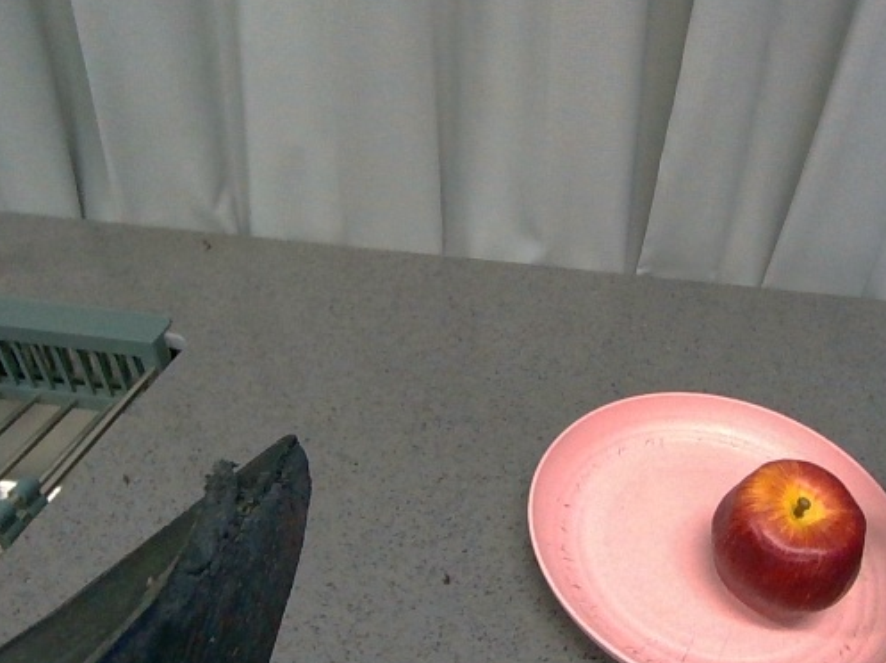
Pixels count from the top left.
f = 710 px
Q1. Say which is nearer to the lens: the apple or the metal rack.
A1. It looks like the apple is nearer.

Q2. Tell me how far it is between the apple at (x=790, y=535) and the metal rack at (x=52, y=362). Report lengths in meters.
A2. That's roughly 0.629 m.

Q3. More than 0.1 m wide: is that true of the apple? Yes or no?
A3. no

